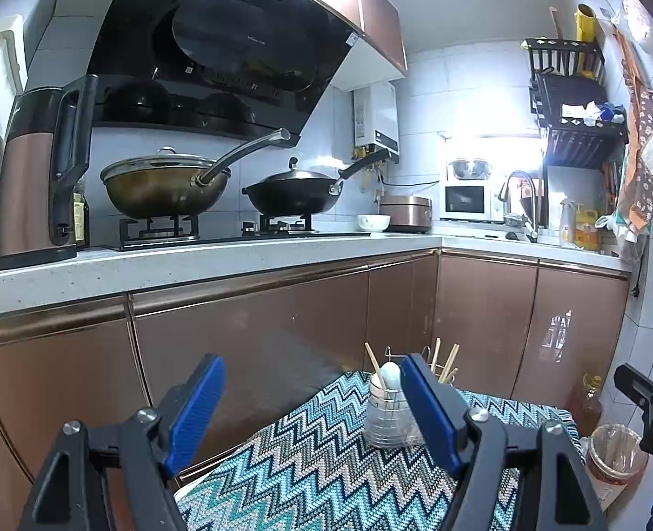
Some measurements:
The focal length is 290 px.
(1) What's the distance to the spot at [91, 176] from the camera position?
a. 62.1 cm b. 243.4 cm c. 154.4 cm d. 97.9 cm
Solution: a.
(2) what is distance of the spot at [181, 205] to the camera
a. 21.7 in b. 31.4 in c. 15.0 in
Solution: a.
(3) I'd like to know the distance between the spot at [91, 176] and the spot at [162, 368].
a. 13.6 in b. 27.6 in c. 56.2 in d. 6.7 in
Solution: b.
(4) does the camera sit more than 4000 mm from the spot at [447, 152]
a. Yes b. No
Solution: b.
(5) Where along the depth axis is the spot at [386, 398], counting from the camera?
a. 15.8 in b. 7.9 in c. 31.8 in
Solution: a.
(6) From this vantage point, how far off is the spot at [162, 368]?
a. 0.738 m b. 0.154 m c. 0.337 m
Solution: c.
